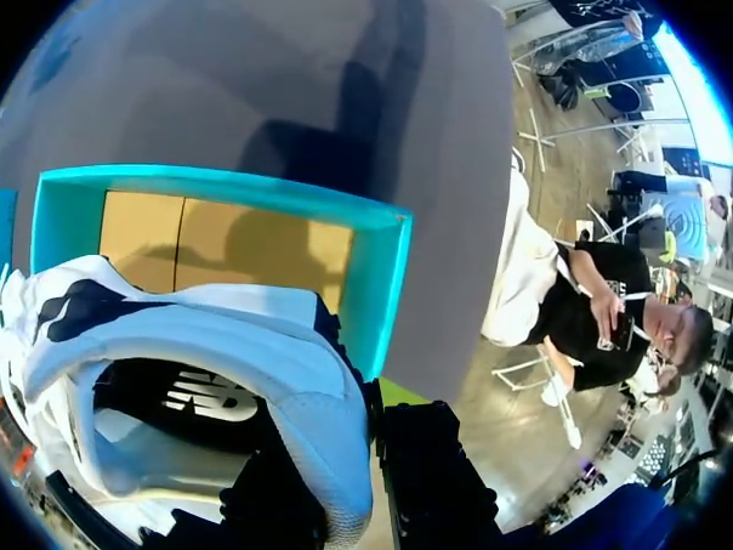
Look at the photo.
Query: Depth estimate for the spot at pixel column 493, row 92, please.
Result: The camera is 327 mm from the spot at pixel column 493, row 92.
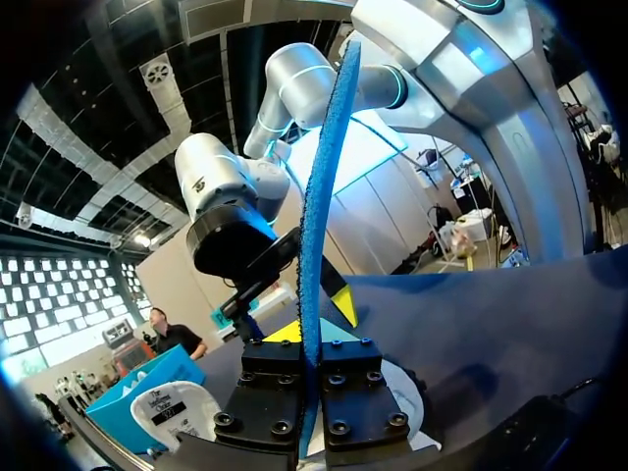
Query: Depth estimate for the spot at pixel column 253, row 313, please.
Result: The camera is 1562 mm from the spot at pixel column 253, row 313.
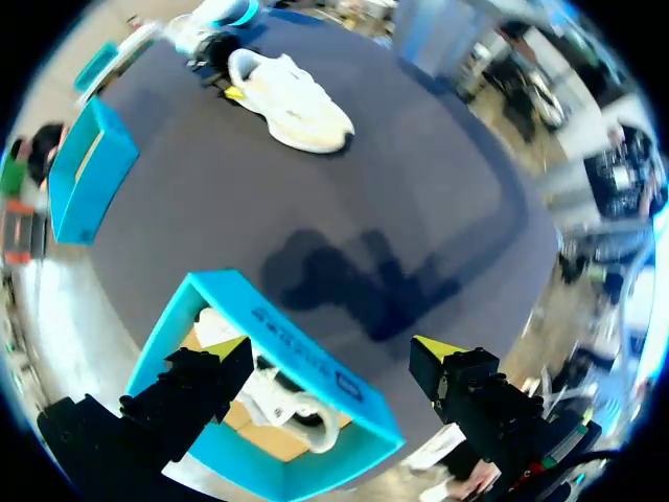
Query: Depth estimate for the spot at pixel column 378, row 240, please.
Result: The camera is 368 mm from the spot at pixel column 378, row 240.
